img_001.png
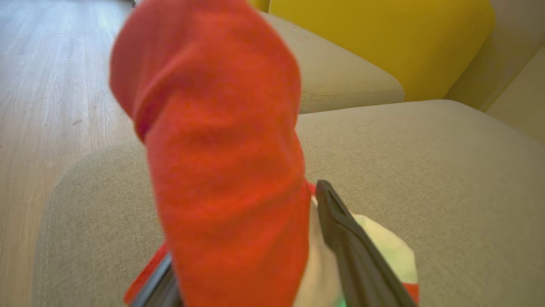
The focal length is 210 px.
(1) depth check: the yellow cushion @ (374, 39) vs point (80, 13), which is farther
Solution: point (80, 13)
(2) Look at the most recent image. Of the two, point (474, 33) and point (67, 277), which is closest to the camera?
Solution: point (67, 277)
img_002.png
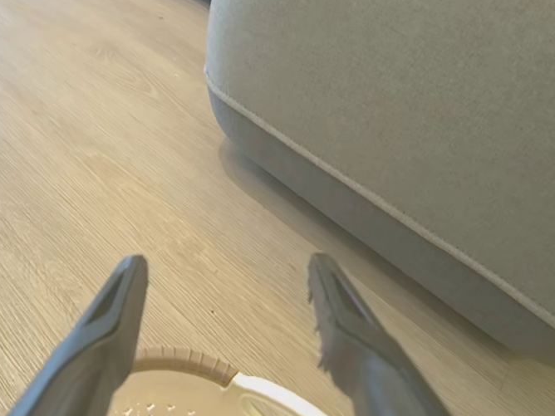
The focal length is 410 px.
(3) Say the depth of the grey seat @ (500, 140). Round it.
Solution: 34 centimetres
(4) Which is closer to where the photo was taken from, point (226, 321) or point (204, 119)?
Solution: point (226, 321)
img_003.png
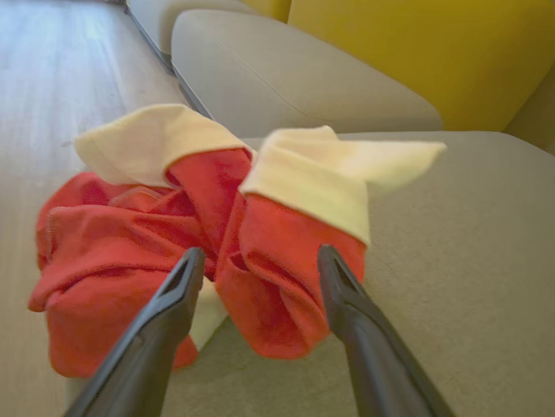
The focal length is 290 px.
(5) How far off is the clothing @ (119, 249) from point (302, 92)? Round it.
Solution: 65 centimetres
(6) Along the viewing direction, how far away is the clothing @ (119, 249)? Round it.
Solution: 17 centimetres
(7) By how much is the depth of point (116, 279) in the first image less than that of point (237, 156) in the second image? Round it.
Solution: 49 centimetres
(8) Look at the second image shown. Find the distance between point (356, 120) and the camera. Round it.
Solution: 41 centimetres
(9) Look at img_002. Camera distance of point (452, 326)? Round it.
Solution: 51 centimetres
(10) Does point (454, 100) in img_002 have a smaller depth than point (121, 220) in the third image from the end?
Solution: no
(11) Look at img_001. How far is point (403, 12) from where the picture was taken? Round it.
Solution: 82 centimetres
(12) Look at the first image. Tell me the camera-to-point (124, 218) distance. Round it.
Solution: 16 centimetres
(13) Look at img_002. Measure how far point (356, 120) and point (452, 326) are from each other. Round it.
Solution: 28 centimetres
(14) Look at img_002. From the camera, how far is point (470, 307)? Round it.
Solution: 44 centimetres
